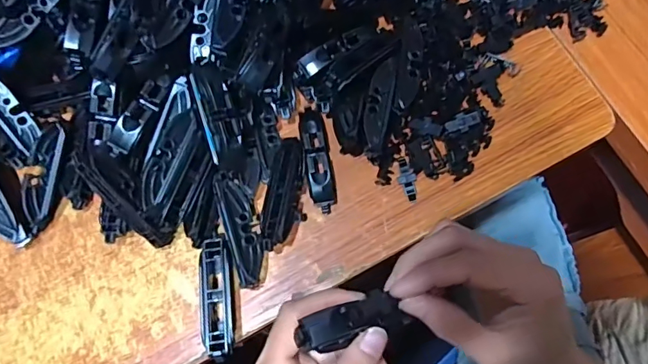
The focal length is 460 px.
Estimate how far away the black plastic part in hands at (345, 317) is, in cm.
23.5
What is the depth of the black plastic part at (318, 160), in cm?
34.2
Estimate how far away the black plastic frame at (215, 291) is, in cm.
31.1
